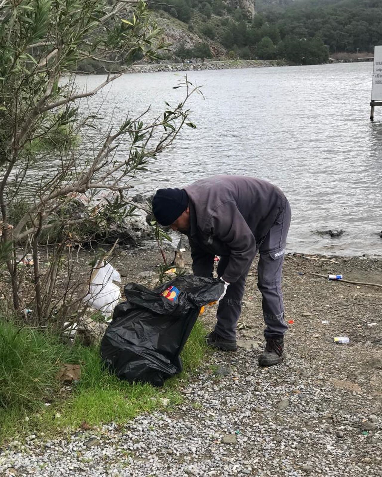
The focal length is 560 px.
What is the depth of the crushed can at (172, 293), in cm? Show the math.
Opposite edges: (163, 291), (176, 300)
Actual size ≈ 12.9 cm
Size in the image = √((176 − 163)² + (300 − 291)²) = 16 px
Depth = focal length × actual size ÷ size in the image = 560 × 12.9 ÷ 16 = 451.5 cm
